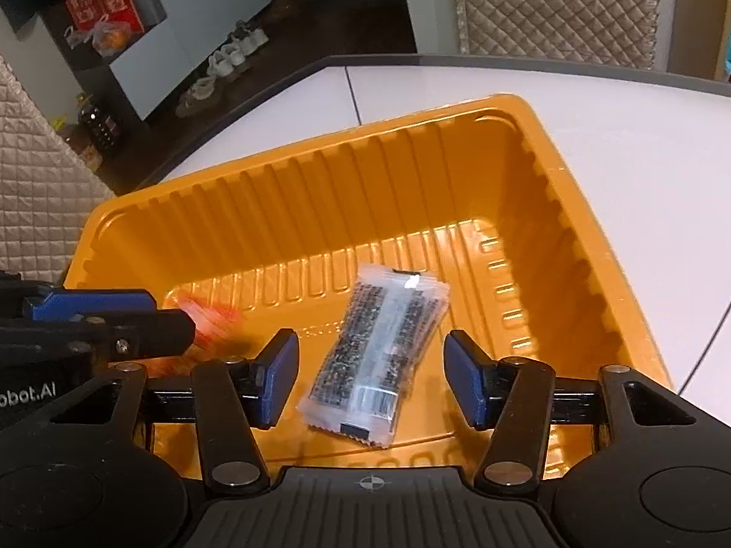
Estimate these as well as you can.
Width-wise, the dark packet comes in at 0.04 metres.
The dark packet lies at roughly 0.20 metres from the camera.
